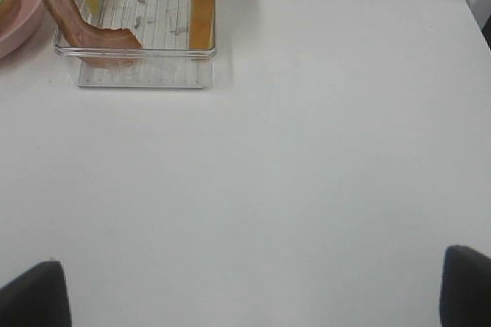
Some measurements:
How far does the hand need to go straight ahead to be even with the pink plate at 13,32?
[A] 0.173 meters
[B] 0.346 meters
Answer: [B]
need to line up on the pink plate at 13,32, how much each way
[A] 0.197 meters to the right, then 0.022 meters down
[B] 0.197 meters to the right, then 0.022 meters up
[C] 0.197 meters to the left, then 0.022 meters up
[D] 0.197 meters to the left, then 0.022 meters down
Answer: [C]
